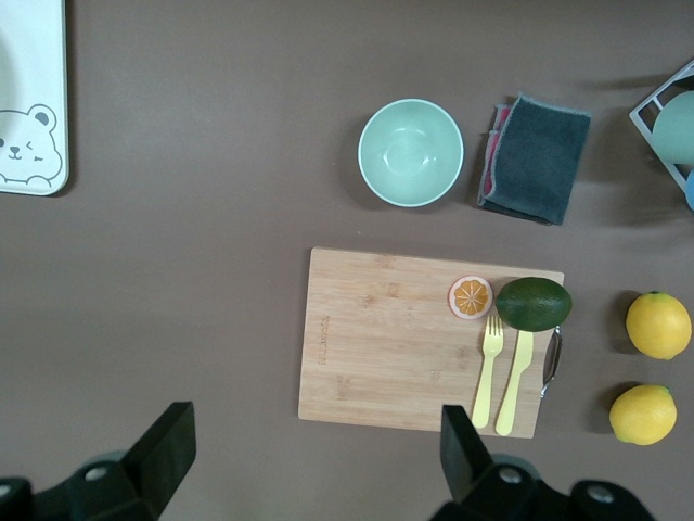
Is the spot at <76, 242> at less than 30 cm from the camera? True or false?

false

Depth reading at the spot at <471, 347>? (in centimetres) Answer in a sentence.

From the look of it, the spot at <471, 347> is 55.5 cm from the camera.

What is the Euclidean distance between the spot at <80, 272> and the spot at <135, 497>? (in centimetres) Answer in a sentence.

Between the spot at <80, 272> and the spot at <135, 497>, the distance is 54.9 cm.

What's the distance to the spot at <294, 36> from the camera position? (in centimetres) Answer in a sentence.

Relative to the camera, the spot at <294, 36> sits at a depth of 50.6 cm.

